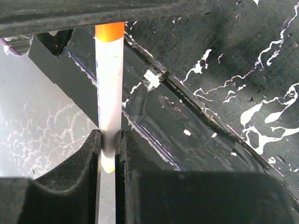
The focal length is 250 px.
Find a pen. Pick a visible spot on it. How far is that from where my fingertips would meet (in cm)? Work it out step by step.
Where the fingertips would meet: at (111, 135), depth ≈ 14.9 cm
Pen: at (109, 92), depth ≈ 12.0 cm
Forward = object depth − fingertip depth = 12.0 − 14.9 = -2.9 cm
Right of the fingertips ≈ 0.1 cm
Down from the fingertips ≈ -2.4 cm
Distance = √(forward² + right² + down²) = √((-2.9)² + 0.1² + (-2.4)²) = 3.8 cm
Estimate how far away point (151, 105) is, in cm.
28.7
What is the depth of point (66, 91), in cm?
35.7
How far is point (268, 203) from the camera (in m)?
0.032
